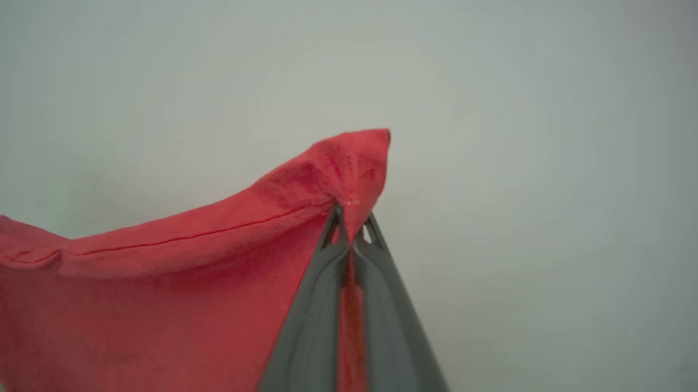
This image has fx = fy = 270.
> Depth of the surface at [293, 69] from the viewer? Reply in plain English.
The camera sees the surface at [293, 69] at a depth of 241 mm.
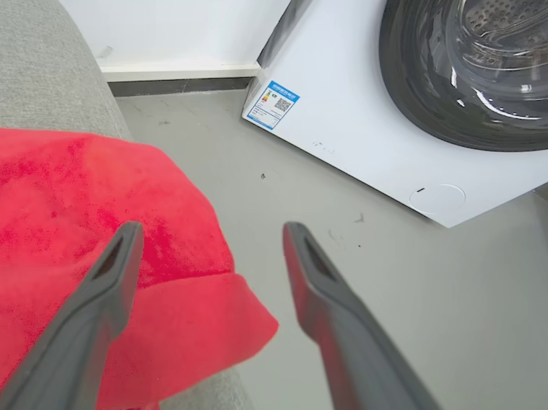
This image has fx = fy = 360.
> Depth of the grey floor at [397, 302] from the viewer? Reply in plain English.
The camera sees the grey floor at [397, 302] at a depth of 735 mm.
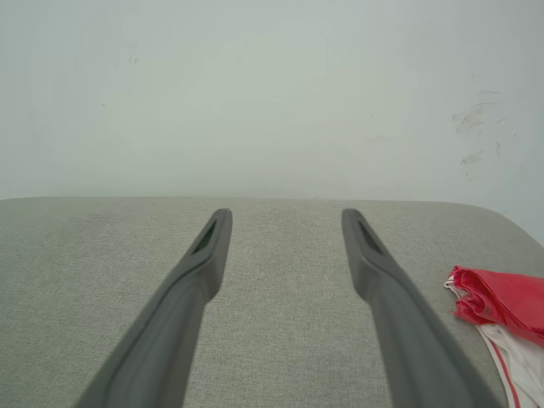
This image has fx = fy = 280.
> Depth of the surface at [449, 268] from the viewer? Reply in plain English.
The camera sees the surface at [449, 268] at a depth of 326 mm.
